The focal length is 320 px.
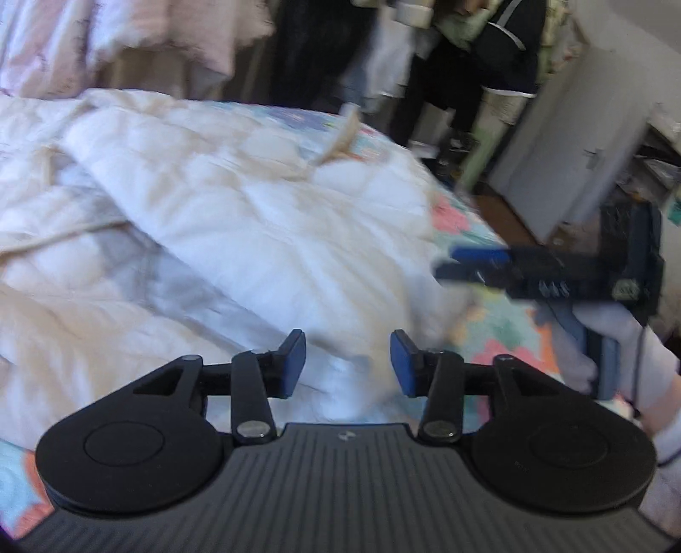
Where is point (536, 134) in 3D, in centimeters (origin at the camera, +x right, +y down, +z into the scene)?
(181.2, -129.1, 246.7)

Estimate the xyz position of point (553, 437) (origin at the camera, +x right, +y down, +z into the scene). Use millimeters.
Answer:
(46, 37, 52)

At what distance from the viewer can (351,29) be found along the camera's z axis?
0.79 metres

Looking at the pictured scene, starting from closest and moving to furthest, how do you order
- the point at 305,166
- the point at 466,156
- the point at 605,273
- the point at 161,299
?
the point at 605,273 < the point at 161,299 < the point at 305,166 < the point at 466,156

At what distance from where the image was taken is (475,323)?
1.103 ft

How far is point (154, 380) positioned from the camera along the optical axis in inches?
3.08

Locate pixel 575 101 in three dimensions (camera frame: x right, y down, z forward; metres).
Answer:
(2.032, -1.494, 1.996)

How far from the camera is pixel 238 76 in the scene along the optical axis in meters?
0.83

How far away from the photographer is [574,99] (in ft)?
6.57

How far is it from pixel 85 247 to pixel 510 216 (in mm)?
3022

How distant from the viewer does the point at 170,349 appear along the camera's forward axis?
180 mm

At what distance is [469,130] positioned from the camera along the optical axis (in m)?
1.41

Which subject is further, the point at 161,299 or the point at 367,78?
the point at 367,78

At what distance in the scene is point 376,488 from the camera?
47 mm

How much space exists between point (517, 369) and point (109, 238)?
0.28m

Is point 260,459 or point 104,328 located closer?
point 260,459

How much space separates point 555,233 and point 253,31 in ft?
8.87

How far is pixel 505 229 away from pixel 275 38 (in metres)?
2.24

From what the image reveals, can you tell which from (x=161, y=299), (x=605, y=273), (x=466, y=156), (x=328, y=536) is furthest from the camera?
(x=466, y=156)

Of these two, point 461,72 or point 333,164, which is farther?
point 461,72

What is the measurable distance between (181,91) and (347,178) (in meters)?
0.61

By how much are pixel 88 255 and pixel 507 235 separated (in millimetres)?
2582

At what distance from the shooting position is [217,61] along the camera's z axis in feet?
1.89
